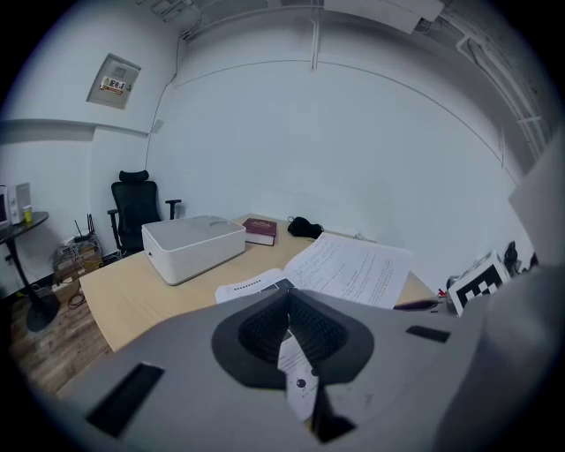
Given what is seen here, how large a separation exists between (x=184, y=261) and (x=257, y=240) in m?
0.295

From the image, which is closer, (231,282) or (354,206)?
(231,282)

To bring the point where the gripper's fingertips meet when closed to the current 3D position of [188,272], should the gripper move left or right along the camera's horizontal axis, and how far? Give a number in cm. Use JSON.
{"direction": "left", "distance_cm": 22.0}

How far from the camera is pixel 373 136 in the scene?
2.441ft

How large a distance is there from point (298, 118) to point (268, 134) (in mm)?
248

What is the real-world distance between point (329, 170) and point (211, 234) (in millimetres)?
840

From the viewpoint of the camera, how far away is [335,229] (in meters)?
0.955

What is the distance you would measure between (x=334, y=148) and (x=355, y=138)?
0.585ft

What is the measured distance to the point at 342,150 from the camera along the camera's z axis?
2.667ft

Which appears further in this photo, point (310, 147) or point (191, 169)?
point (191, 169)

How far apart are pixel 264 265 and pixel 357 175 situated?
0.859 metres

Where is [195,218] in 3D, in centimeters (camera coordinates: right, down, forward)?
(-30.8, -2.2, 40.8)

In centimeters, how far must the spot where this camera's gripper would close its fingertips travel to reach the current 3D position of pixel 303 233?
61.7

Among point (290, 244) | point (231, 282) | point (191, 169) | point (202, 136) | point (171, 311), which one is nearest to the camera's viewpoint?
point (171, 311)

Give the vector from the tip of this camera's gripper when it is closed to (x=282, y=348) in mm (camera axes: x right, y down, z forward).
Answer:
(-11, 126, 43)

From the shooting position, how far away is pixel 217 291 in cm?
24.4

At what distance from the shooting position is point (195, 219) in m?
0.399

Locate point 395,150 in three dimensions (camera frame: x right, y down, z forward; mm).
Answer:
(801, -543, 734)

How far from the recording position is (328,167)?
859 mm

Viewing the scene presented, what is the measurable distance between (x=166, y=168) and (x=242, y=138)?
96.8 centimetres

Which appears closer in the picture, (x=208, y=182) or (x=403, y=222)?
(x=403, y=222)

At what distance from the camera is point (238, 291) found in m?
0.247

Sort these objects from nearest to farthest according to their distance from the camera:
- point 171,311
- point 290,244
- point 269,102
point 171,311 → point 290,244 → point 269,102

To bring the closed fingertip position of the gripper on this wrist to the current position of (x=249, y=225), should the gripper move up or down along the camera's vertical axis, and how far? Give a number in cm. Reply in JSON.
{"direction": "up", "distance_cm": 5.0}

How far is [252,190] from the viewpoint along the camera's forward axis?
0.991 meters

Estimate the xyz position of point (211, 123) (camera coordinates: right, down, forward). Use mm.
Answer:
(-648, -897, 918)

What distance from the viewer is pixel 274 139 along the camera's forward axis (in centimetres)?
87.3
